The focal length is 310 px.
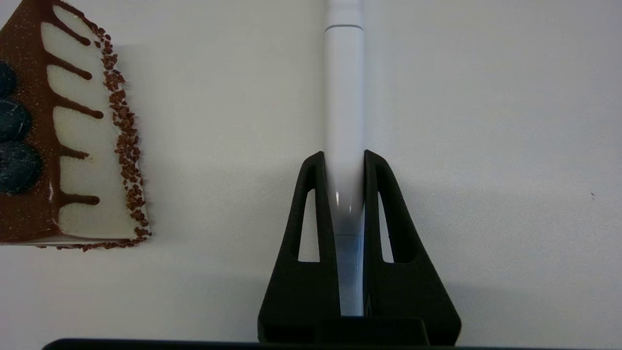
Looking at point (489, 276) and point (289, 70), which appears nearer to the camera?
point (489, 276)

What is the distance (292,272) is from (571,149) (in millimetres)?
132

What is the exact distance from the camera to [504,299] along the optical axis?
12.4 centimetres

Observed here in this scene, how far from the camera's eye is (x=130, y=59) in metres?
0.165

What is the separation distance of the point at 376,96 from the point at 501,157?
6.1cm

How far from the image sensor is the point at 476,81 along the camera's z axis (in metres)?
0.145

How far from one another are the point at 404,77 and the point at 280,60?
0.204 feet

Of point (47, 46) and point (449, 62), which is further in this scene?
point (449, 62)

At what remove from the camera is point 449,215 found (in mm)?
134

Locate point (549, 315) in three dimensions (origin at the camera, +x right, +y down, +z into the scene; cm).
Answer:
(9.3, 5.4, 12.1)

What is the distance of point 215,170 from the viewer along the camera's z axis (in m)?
0.149

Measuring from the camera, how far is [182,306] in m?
0.139

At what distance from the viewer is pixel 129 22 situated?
17.1cm

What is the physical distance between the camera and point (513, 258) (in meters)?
0.127

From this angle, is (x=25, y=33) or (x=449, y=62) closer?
(x=25, y=33)

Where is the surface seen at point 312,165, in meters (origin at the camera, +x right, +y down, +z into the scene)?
(0.000, -0.005, 0.128)

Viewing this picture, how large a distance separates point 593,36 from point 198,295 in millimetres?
216

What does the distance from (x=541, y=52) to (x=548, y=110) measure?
0.096 ft

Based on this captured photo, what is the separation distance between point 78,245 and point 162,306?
46mm

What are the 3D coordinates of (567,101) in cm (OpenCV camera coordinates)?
(11.4, -3.3, 13.9)

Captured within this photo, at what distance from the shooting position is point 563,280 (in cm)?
12.3
